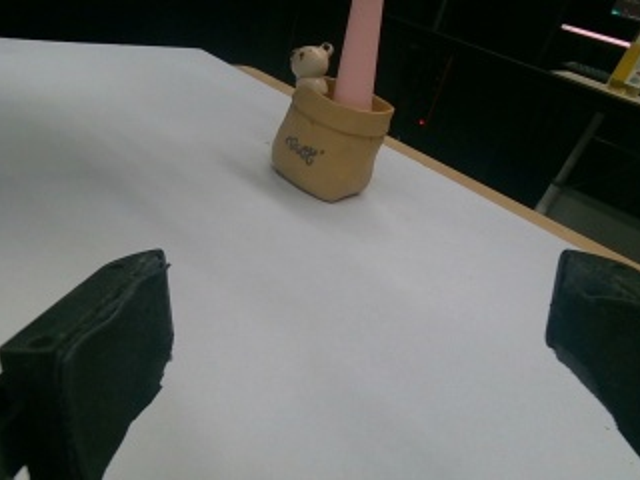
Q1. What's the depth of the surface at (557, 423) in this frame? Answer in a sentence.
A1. The surface at (557, 423) sits about 21.1 cm away.

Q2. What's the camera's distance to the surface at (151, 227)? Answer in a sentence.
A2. It's 26.0 cm away.

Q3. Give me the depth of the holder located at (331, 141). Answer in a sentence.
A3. It's about 31.7 cm away.

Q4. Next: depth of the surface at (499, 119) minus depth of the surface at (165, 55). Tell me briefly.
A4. About 108.4 cm further away.

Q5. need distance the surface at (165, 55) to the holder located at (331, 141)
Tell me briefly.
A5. Best guess: 37.7 cm.

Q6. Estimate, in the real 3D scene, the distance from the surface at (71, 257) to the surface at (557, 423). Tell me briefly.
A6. Best guess: 25.7 cm.

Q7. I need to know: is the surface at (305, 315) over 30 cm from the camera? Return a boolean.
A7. False

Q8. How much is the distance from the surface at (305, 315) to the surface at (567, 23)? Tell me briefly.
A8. Roughly 157.7 cm in a straight line.

